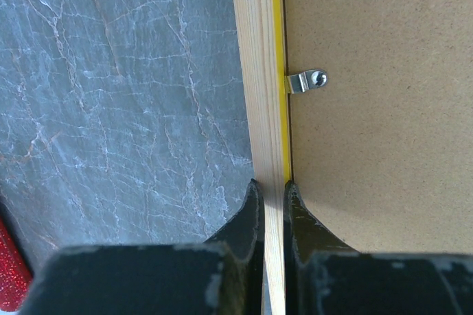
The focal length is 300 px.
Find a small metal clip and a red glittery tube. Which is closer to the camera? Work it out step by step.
Small metal clip: pixel (307, 81), depth ≈ 12.4 cm
Red glittery tube: pixel (7, 275), depth ≈ 34.0 cm
Depths: 12.4 < 34.0
Closer: small metal clip
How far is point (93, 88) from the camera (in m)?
0.178
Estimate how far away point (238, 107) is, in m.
0.151
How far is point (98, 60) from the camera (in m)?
0.166
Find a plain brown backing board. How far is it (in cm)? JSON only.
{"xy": [430, 130], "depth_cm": 11.9}
